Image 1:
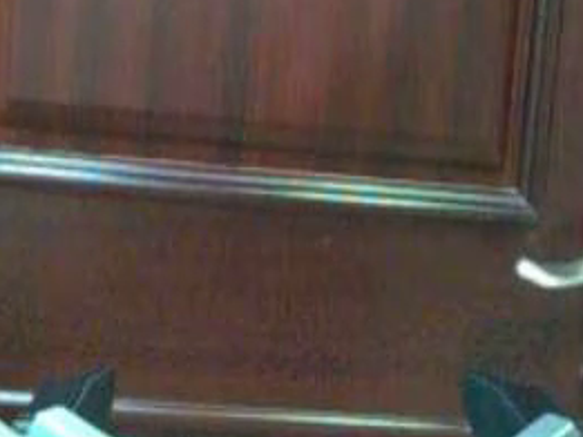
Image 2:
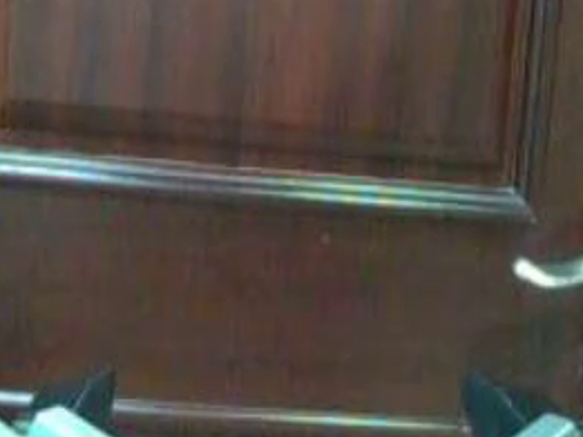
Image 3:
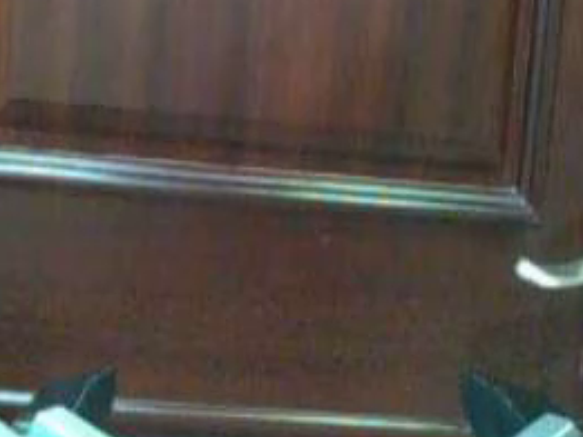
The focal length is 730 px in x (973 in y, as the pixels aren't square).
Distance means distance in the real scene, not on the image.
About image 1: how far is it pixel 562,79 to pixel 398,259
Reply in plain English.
That's roughly 6.1 inches.
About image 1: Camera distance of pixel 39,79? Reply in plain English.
Roughly 19.6 inches from the viewpoint.
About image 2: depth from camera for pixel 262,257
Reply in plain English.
It's about 20.9 inches away.
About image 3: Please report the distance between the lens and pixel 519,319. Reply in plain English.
Roughly 21.9 inches from the viewpoint.
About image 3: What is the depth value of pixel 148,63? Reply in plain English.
It's 19.8 inches away.
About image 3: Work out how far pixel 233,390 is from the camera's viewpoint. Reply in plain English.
I'd estimate 21.4 inches.
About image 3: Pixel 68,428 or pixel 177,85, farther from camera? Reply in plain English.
I'd go with pixel 177,85.
